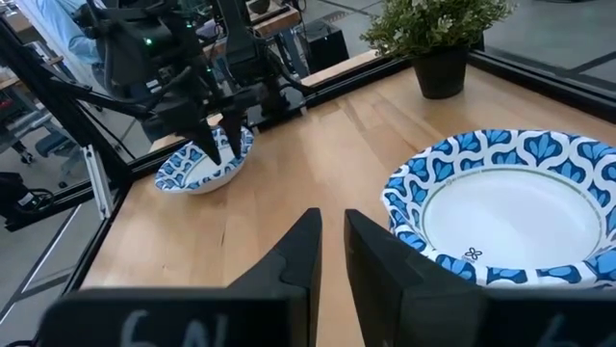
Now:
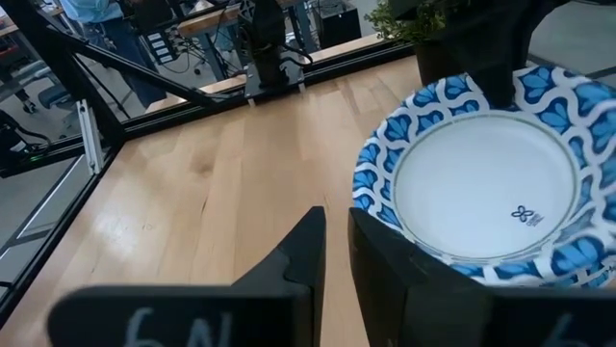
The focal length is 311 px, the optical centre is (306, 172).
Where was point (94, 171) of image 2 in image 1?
[105, 215]
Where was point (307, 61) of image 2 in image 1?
[305, 84]
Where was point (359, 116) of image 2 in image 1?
[366, 132]
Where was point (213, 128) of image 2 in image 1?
hidden
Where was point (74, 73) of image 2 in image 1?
[79, 121]
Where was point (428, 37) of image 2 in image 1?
[426, 49]
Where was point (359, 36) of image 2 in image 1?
[347, 56]
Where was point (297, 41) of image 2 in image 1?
[286, 66]
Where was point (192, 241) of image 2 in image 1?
[215, 277]
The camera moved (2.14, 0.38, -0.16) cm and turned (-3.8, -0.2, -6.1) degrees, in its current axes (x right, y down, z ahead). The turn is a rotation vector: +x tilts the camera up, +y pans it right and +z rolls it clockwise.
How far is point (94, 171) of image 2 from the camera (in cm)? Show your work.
In image 1: (105, 215)
Lens distortion: small
Corrected for the turn = (105, 215) rotated by (3.8, 0.2, 6.1) degrees = (105, 173)
Disparity in x = 105 - 94 = 11 px
Pixels from centre = 105 - 306 = -201 px
Depth = (focal length × move right - pixels from centre × move ahead) / disparity = (311 × 2.14 - (-201) × (-0.16)) / 11 = (665.54 - 32.16) / 11 = 633.38 / 11 = 57.6 cm
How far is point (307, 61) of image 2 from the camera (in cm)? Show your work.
In image 1: (305, 84)
Lens distortion: small
Corrected for the turn = (305, 84) rotated by (3.8, 0.2, 6.1) degrees = (317, 62)
Disparity in x = 317 - 307 = 10 px
Pixels from centre = 317 - 306 = 11 px
Depth = (focal length × move right - pixels from centre × move ahead) / disparity = (311 × 2.14 - 11 × (-0.16)) / 10 = (665.54 - (-1.76)) / 10 = 667.3 / 10 = 66.7 cm
